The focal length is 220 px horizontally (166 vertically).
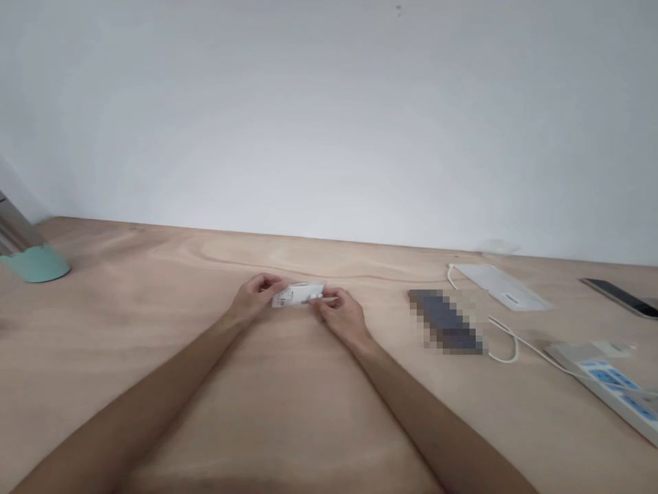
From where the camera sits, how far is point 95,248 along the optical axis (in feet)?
1.323

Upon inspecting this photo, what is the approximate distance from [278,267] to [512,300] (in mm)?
598

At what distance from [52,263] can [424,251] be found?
0.946 metres

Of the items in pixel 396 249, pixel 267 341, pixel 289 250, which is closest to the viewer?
pixel 267 341

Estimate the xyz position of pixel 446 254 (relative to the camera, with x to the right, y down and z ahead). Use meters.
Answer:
(0.373, 0.033, 0.791)

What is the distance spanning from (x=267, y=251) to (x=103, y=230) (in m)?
0.439

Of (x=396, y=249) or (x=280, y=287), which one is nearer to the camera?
(x=280, y=287)

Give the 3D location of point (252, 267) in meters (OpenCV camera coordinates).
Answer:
(-0.184, 0.065, 0.490)

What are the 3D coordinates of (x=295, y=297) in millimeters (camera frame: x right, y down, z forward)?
(-63, 124, 395)

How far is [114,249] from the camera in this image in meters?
0.414

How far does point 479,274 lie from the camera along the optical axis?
705 mm

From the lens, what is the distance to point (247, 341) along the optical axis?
1.078 ft

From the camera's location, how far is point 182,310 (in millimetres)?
347

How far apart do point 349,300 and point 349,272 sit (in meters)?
0.188

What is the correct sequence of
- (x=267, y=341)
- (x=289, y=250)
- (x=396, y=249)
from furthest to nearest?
(x=396, y=249) → (x=289, y=250) → (x=267, y=341)

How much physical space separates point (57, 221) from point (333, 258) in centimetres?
77.5

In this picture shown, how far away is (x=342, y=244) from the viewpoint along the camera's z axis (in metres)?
0.709

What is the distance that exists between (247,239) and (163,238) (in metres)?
0.215

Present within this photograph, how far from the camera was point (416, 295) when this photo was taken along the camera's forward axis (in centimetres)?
55.5

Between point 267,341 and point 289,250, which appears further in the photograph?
point 289,250

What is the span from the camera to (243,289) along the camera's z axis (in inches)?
13.74

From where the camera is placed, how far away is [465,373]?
1.291 feet
